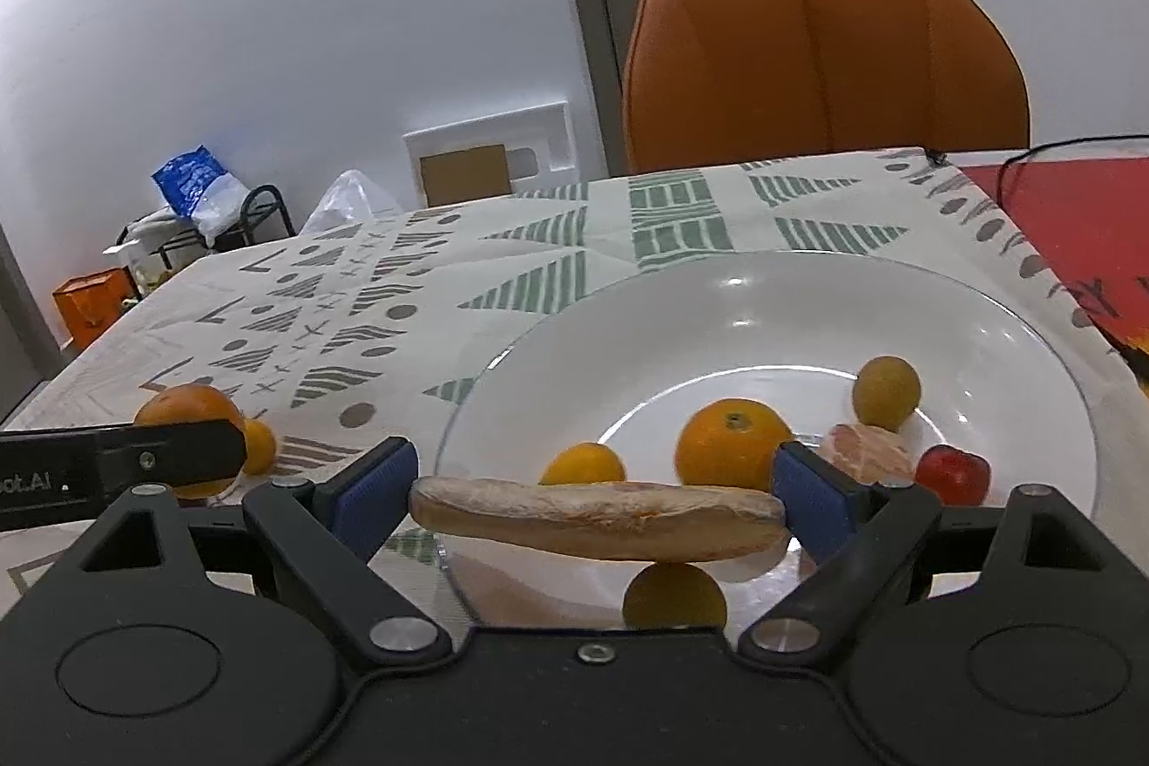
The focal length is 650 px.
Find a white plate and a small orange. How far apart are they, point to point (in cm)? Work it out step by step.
White plate: pixel (778, 327), depth ≈ 26.3 cm
Small orange: pixel (584, 461), depth ≈ 20.0 cm
Difference across the image ≈ 8.8 cm
Depth difference = 26.3 - 20.0 = 6.3 cm
Total distance = √(difference across the image² + depth difference²) = √(8.8² + 6.3²) = 10.8 cm
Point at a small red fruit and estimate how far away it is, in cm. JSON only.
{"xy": [952, 472], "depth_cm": 17.0}
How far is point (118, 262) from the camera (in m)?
1.75
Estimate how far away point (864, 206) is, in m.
0.38
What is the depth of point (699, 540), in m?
0.12
